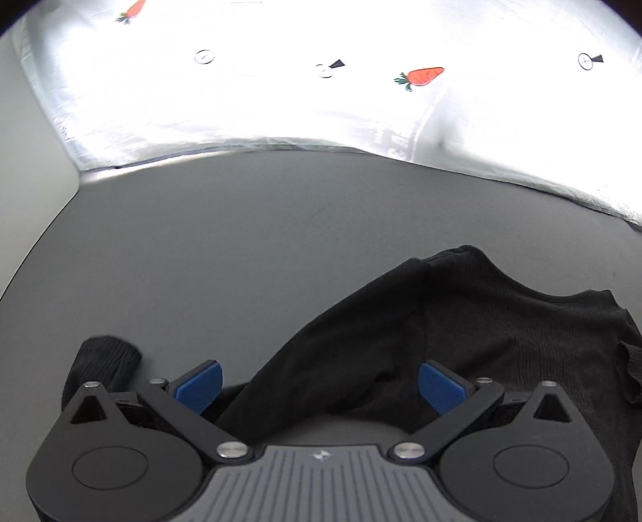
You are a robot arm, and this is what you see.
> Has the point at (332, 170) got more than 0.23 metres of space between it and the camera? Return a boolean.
True
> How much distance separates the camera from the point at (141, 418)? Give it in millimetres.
The depth is 80 millimetres.
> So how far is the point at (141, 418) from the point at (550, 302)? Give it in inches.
Around 14.9 inches.
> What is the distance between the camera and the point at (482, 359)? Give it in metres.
About 0.229 metres from the camera.
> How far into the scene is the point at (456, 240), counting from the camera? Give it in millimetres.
About 349 millimetres.
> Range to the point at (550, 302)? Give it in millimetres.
About 271 millimetres from the camera.
